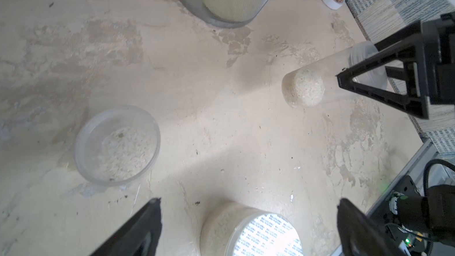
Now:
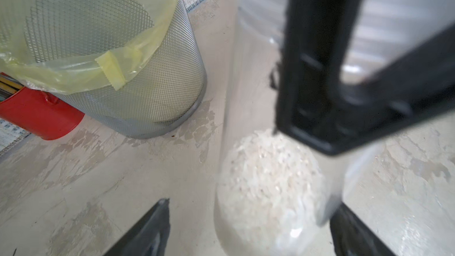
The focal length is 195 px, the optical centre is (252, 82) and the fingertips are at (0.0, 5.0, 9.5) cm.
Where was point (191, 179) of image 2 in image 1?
[215, 70]
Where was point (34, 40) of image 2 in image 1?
out of view
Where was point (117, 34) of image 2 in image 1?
out of view
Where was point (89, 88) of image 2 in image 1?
out of view
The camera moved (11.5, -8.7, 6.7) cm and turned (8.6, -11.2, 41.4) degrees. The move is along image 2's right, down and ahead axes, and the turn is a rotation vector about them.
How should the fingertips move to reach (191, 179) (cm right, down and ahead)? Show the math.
In image 1: (215, 70)
Lens distortion: small
With the camera's turn undone = (215, 70) rotated by (-8.6, 11.2, -41.4) degrees = (262, 111)
Shift in x = 262 - 191 = 71 px
Pixels from centre = 262 - 252 = 10 px
Depth = (focal length * move right - pixels from centre * move ahead) / shift = (195 * 11.5 - 10 * 6.7) / 71 = (2242.5 - 67) / 71 = 2175.5 / 71 = 30.6 cm
Right of the camera ≈ -9.5 cm
Down from the camera ≈ 14.2 cm
From the fingertips = (right, down, depth) - fingertips = (-9.5, 14.2, 30.6) - (0.0, 5.0, 9.5) = (-9.5, 9.2, 21.1) cm
Between the fingers? no
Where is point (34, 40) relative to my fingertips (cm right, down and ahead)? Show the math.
In image 1: out of view, so can't triangulate
Depth by eye ≈ 16.4 cm
Right of the camera ≈ -18.4 cm
Down from the camera ≈ -3.3 cm
From the fingertips = (right, down, depth) - fingertips = (-18.4, -3.3, 16.4) - (0.0, 5.0, 9.5) = (-18.4, -8.3, 6.9) cm
Between the fingers? no
